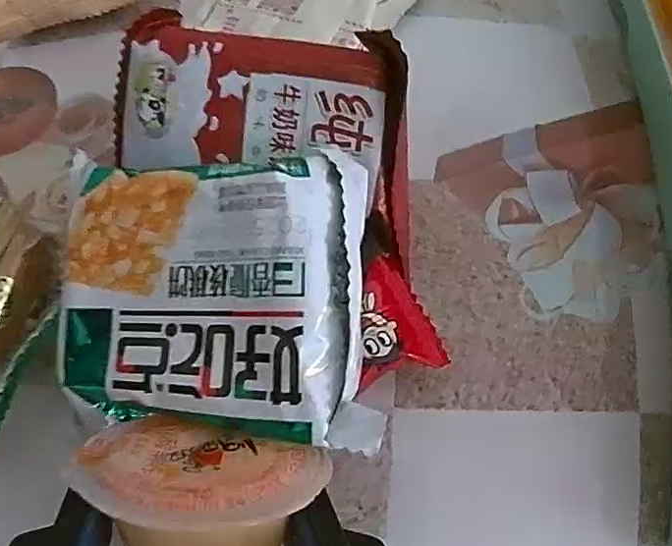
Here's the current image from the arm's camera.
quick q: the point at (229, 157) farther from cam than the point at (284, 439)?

Yes

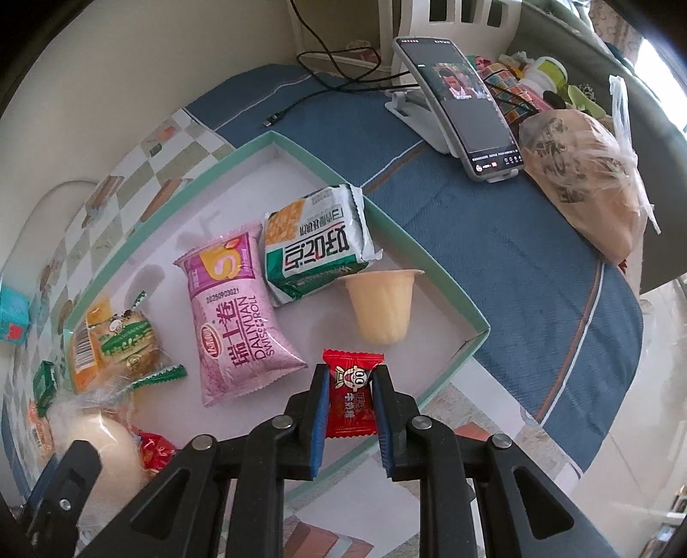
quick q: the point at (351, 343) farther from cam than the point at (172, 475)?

Yes

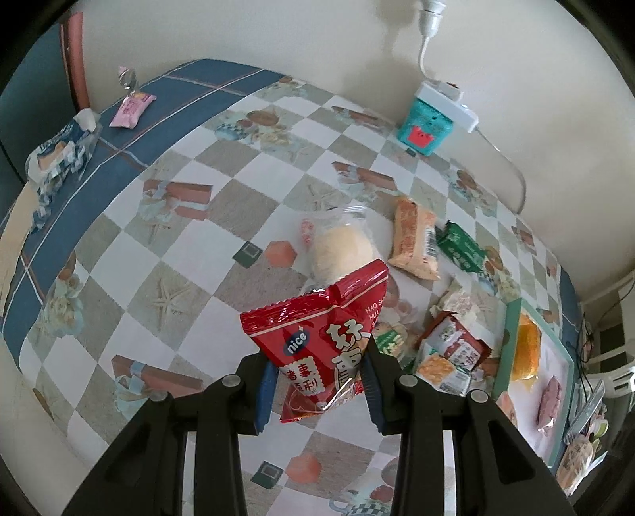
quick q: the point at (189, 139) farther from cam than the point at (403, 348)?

Yes

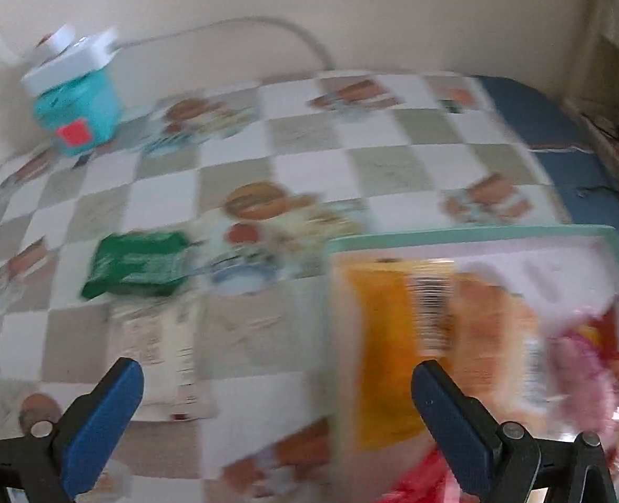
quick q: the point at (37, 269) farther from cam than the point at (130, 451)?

Yes

